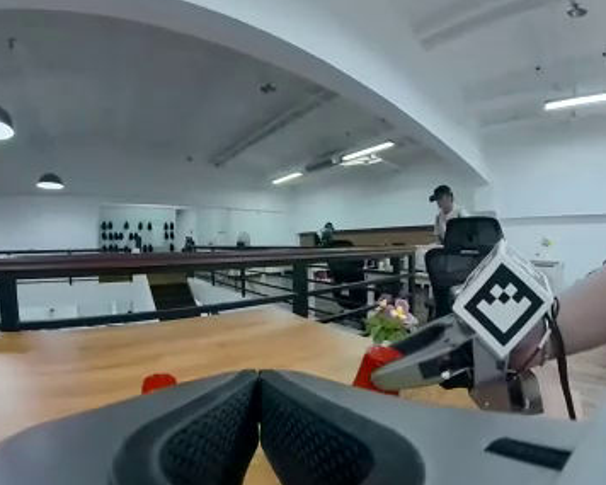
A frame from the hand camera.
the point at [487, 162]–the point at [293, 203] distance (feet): 13.5
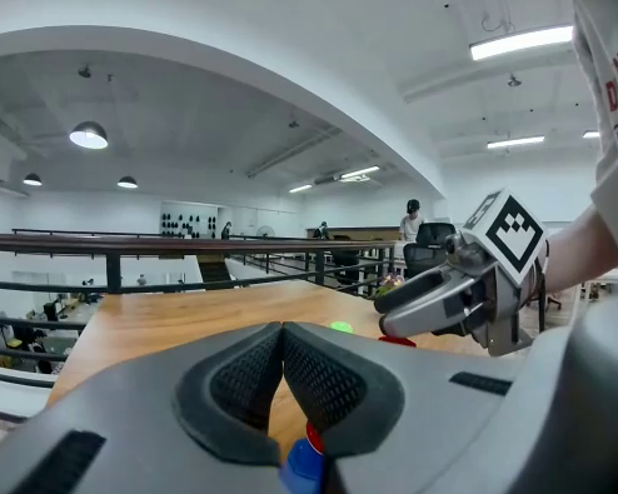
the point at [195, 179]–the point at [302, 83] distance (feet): 15.8
